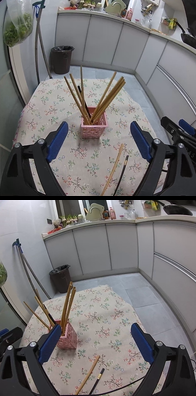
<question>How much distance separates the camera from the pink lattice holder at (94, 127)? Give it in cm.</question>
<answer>26.4 cm</answer>
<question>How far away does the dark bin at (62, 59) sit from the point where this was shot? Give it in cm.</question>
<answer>89.9 cm</answer>
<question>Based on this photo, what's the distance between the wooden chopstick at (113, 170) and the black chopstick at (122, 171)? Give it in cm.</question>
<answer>3.8 cm</answer>
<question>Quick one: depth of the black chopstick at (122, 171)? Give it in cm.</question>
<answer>23.5 cm</answer>
